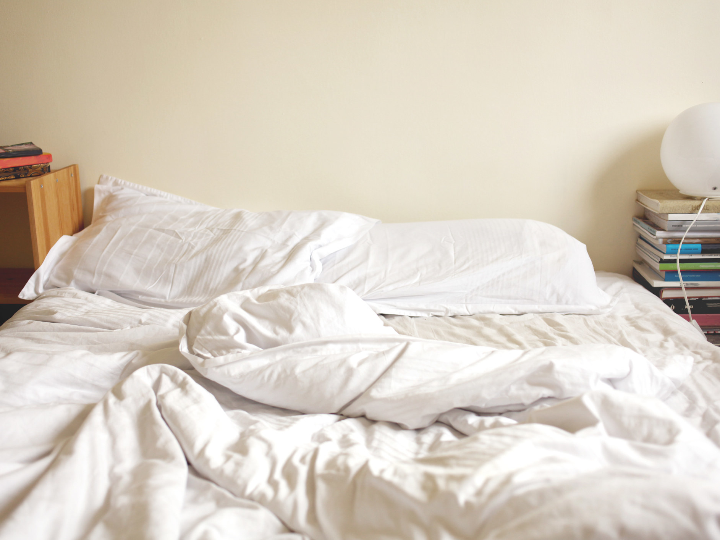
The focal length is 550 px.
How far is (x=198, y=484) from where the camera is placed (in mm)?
706

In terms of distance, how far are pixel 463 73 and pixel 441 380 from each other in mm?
1247

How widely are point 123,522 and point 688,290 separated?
170 centimetres

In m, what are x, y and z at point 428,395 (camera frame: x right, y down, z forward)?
(0.10, 0.19, 0.84)

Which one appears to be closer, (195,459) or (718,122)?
(195,459)

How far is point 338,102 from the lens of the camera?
1.82 metres

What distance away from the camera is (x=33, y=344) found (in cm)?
116

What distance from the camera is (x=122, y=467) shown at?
2.34ft

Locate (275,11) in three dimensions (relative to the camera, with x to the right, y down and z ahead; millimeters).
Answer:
(-270, -830, 1759)

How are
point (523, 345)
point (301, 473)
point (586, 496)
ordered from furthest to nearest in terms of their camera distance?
point (523, 345) > point (301, 473) > point (586, 496)

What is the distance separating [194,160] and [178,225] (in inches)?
13.4

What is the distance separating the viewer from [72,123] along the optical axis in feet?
6.08

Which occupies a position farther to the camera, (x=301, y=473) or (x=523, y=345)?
(x=523, y=345)

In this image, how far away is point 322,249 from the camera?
5.05ft

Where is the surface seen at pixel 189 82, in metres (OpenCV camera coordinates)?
(-0.57, -0.62, 1.82)

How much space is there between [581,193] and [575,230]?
0.13 m

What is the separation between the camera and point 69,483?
0.65 m

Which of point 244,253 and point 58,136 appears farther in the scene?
point 58,136

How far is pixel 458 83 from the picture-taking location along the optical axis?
180 cm

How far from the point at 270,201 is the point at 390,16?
2.36 ft

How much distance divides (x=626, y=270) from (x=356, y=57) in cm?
119

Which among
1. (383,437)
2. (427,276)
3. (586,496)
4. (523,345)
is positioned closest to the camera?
(586,496)

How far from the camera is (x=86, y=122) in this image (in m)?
1.85
